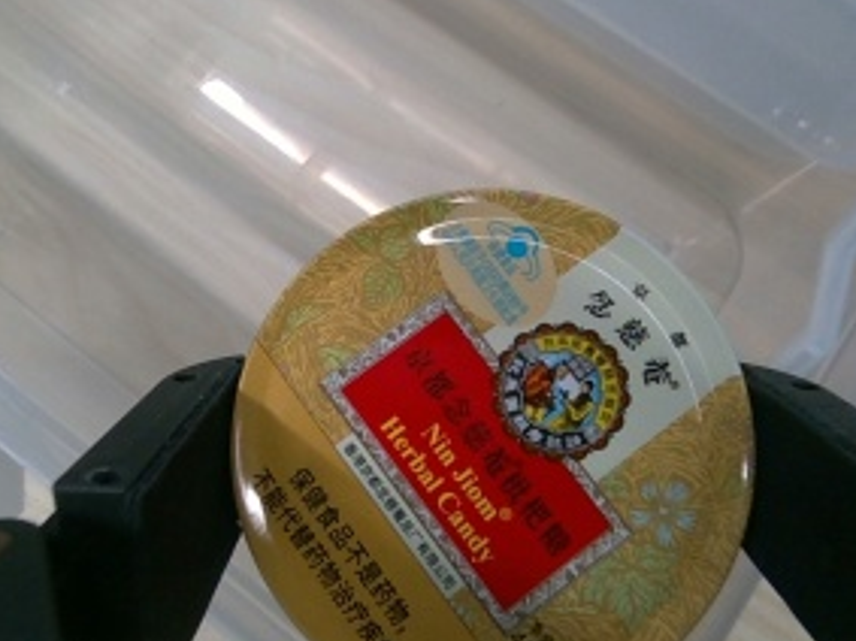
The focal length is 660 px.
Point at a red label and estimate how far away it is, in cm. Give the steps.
Pixel: (512, 506)
Edge pixels: (390, 353), (559, 571)
Span in pixels = √((559 - 390)² + (571 - 353)²) = 276 px
Actual span ≈ 3.0 cm
Depth = focal length × actual span / span in pixels = 660 × 3.0 / 276 = 7.2 cm
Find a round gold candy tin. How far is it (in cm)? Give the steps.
Pixel: (494, 415)
Edge pixels: (234, 449), (751, 449)
Span in pixels = 751 - 234 = 517 px
Actual span ≈ 5.9 cm
Depth = focal length × actual span / span in pixels = 660 × 5.9 / 517 = 7.5 cm
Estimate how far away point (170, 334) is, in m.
0.219
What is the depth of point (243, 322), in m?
0.220
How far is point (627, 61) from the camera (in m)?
0.244
